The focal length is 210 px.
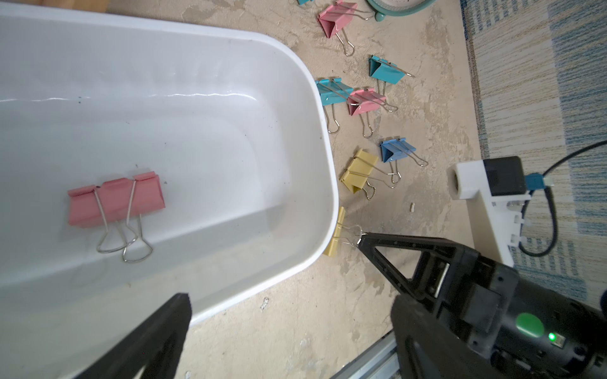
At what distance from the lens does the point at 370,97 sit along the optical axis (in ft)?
0.927

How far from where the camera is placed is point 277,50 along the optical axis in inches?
6.07

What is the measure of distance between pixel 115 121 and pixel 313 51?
20.5 cm

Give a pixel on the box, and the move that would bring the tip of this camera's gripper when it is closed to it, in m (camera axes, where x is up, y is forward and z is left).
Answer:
[323,144], offset (0.081, 0.081, -0.024)

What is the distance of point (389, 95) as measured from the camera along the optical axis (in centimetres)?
31.2

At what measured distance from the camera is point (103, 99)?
15.2cm

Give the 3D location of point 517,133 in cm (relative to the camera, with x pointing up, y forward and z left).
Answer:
(9.9, 44.3, -46.7)

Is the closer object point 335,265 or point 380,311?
point 335,265

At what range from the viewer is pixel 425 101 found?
357 millimetres

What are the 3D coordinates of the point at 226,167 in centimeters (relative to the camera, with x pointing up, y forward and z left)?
(1.4, 19.2, 6.0)

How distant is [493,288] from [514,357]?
55 millimetres

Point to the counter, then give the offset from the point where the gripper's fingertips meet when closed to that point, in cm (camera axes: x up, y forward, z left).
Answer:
[296,328], offset (-9.2, 12.8, -0.3)

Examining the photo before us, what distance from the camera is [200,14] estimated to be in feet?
0.621

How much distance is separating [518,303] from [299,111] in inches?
8.89

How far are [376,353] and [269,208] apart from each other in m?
0.234

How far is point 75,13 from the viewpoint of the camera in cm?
10.2

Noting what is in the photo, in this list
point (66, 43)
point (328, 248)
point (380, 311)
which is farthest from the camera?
point (380, 311)

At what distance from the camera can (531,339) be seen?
0.154 m
